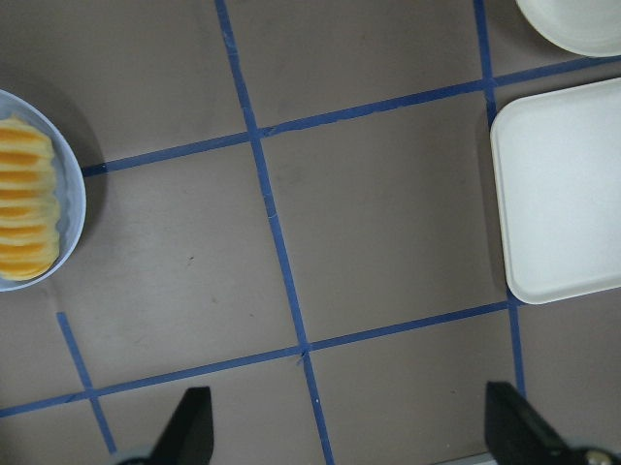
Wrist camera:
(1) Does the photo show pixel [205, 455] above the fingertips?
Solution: No.
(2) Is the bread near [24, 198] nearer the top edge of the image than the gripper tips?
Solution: Yes.
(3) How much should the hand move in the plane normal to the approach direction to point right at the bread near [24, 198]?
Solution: You'd move 278 millimetres to the left and 66 millimetres up.
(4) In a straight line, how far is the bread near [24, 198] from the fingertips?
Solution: I estimate 386 millimetres.
